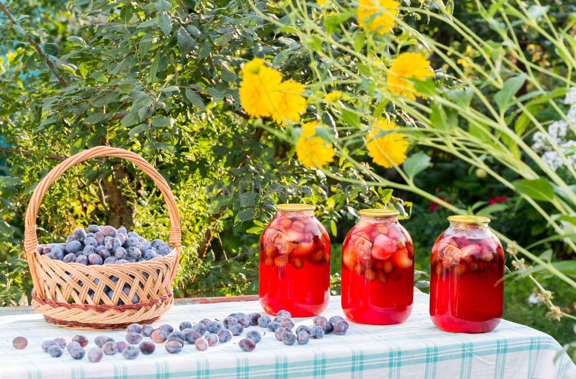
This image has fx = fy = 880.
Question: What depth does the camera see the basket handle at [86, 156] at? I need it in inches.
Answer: About 74.0 in from the camera.

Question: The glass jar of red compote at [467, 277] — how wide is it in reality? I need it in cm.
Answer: The glass jar of red compote at [467, 277]: about 14.8 cm.

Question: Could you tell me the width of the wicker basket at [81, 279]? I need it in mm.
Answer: My estimate is 301 mm.

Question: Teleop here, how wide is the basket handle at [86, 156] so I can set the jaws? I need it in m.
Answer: That'd be about 0.297 m.

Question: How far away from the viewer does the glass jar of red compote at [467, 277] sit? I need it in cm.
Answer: I'd estimate 177.9 cm.

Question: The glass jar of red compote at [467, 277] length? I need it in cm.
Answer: close to 23.7 cm

